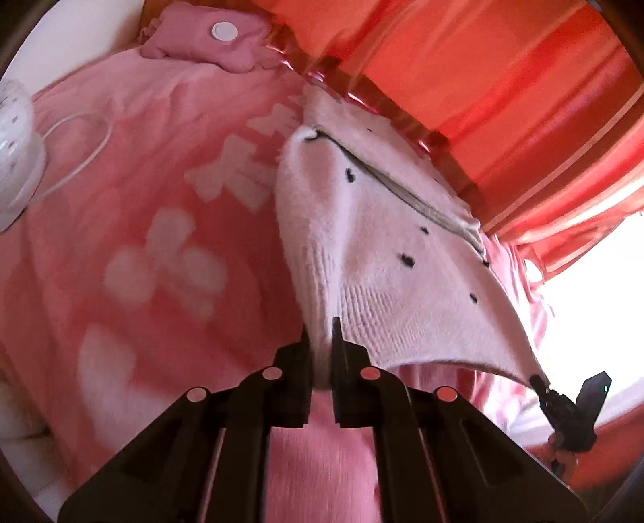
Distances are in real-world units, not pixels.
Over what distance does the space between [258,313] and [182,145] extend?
0.701 feet

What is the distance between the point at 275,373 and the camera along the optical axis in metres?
0.078

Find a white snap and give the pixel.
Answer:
(225, 31)

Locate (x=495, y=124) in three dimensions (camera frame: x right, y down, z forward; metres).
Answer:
(0.425, -0.342, 0.417)

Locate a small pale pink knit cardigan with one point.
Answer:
[378,258]

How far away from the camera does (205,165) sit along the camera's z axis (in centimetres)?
24.1

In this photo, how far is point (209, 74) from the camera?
0.309m

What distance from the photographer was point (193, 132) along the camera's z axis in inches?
9.82

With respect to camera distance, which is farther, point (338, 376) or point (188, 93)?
point (188, 93)

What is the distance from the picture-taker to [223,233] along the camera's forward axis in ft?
0.719

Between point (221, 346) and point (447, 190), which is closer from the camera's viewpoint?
point (221, 346)

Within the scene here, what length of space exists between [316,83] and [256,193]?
1.346ft

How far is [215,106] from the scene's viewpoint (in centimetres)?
28.8

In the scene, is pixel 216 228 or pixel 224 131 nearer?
pixel 216 228

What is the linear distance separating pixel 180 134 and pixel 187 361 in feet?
0.844

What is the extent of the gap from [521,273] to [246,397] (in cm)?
108.7

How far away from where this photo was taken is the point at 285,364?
0.284 feet

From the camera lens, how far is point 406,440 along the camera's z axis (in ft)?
0.161

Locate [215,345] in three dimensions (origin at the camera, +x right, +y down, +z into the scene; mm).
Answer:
(-82, 63, 172)
